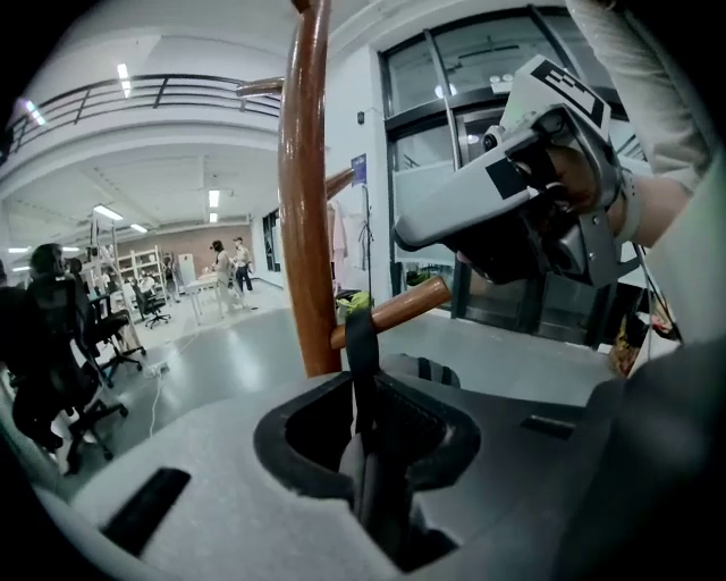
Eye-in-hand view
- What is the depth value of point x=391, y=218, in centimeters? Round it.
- 209 cm from the camera.
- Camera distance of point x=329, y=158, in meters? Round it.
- 2.13 m.
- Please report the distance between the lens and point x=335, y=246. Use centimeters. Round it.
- It's roughly 167 cm from the lens.
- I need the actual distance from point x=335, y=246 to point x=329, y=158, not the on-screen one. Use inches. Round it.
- Best guess: 62 in.
